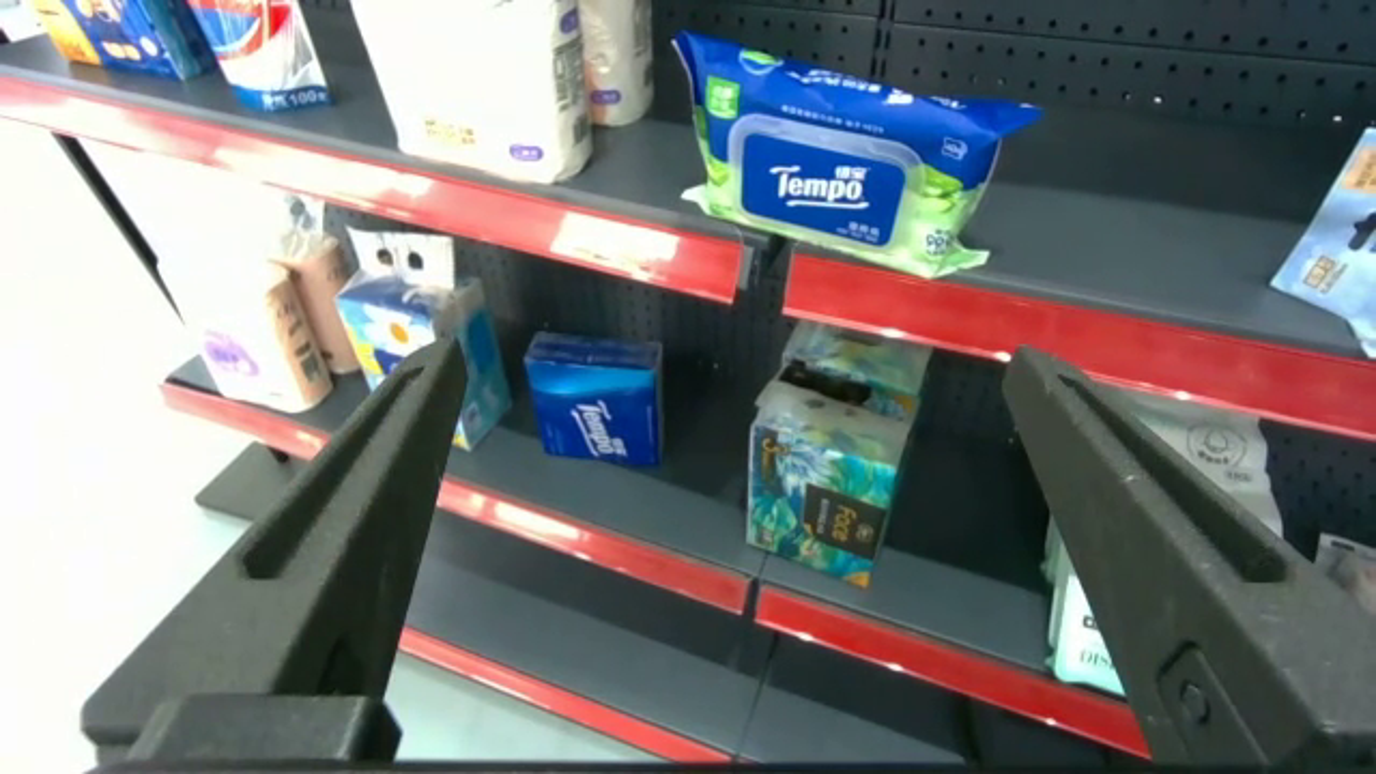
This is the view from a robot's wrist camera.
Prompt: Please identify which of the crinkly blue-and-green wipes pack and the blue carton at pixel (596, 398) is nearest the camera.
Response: The crinkly blue-and-green wipes pack

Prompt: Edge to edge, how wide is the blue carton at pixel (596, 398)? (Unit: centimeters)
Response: 15.1 cm

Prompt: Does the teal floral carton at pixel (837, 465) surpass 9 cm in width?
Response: Yes

